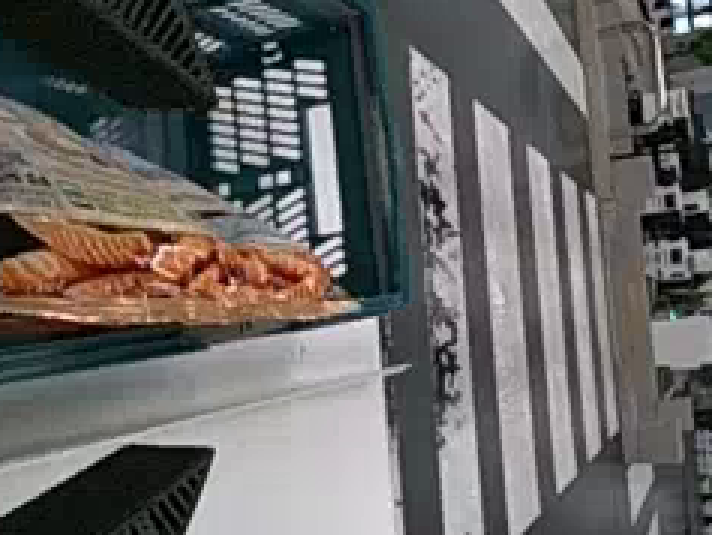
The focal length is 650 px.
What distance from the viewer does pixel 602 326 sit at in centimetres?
574.1

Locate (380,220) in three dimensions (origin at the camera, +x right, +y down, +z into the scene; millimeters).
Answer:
(17, -30, 420)

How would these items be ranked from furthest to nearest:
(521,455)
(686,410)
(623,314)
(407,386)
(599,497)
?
(686,410)
(623,314)
(599,497)
(521,455)
(407,386)

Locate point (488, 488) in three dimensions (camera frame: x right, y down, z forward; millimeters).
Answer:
(606, 1013, 2913)

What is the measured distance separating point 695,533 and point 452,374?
11829 millimetres

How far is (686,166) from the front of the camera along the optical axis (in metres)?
8.92

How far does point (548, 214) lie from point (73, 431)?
4293 millimetres

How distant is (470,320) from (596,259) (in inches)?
130.90

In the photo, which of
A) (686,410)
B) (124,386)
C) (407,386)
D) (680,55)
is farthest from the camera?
(680,55)

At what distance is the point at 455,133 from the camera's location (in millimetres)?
3052

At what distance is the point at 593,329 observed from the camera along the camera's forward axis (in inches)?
211.15

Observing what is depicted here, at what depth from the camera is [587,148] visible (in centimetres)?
598.0

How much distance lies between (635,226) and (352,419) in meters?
7.34

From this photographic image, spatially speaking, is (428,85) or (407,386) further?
(428,85)

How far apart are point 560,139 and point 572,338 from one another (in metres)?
1.60

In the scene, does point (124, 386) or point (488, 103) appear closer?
point (124, 386)

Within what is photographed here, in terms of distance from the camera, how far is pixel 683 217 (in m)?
8.65

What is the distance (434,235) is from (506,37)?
76.14 inches

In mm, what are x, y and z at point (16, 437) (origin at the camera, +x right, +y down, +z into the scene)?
(-177, 90, 370)

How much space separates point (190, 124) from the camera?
19.46 inches

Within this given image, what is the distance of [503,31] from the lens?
3.96 metres

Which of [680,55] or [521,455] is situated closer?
[521,455]

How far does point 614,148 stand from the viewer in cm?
642.4
